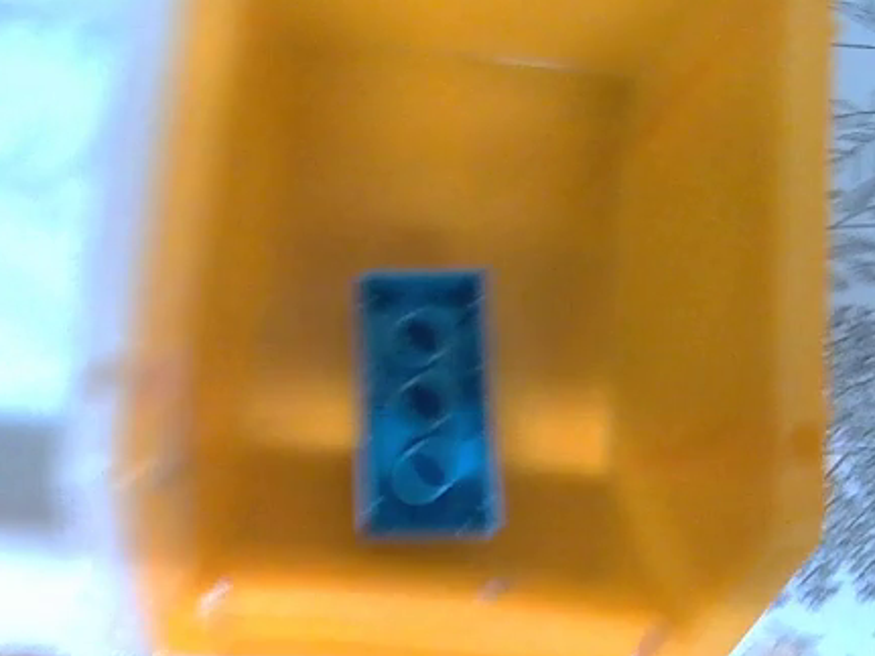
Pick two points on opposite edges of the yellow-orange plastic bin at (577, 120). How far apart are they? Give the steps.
Real size ~ 12.1 cm
Edge pixels: (138, 313), (822, 323)
Size in the image = sqrt((822 - 138)**2 + (323 - 313)**2) = 684 px
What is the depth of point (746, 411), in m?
0.146
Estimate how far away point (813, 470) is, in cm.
13.7
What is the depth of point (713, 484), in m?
0.157
